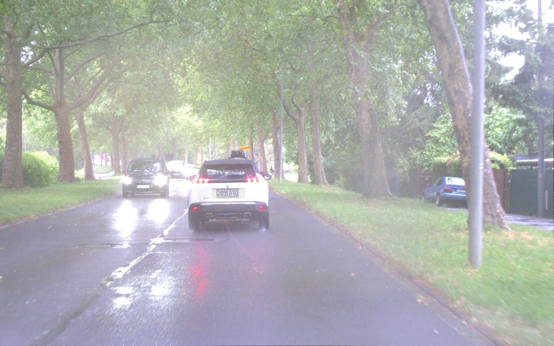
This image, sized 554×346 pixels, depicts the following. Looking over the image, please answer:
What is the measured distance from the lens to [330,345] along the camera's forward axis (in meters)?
8.13

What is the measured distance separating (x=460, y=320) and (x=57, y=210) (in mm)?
20550

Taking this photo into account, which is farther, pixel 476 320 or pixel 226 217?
pixel 226 217

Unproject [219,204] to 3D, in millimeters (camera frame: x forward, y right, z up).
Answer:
(20566, -1152, -723)

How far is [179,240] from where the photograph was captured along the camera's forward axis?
2059 cm

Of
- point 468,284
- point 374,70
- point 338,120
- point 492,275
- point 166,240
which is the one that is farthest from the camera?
point 338,120

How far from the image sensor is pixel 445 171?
170 feet

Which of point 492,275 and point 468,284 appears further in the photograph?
point 492,275

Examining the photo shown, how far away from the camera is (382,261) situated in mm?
14950

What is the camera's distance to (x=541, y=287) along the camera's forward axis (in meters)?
10.9

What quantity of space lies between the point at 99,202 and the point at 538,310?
91.8ft

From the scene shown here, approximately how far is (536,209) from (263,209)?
19.3 m

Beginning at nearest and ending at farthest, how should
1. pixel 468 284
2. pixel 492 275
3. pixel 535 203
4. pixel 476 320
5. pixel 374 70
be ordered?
pixel 476 320 → pixel 468 284 → pixel 492 275 → pixel 374 70 → pixel 535 203

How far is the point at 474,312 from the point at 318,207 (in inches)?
809

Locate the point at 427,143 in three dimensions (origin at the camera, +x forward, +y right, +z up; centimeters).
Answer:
(6216, 955, 165)

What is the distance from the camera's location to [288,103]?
6893 cm

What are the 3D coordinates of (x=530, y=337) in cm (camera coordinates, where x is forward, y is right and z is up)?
(796, 206, -135)

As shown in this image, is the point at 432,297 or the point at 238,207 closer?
the point at 432,297

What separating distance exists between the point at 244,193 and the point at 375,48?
47.8 ft

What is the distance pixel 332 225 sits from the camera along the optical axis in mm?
23056

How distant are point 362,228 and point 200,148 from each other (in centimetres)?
376

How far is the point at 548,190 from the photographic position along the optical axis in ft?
111

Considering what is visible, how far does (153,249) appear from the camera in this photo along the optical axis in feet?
55.2
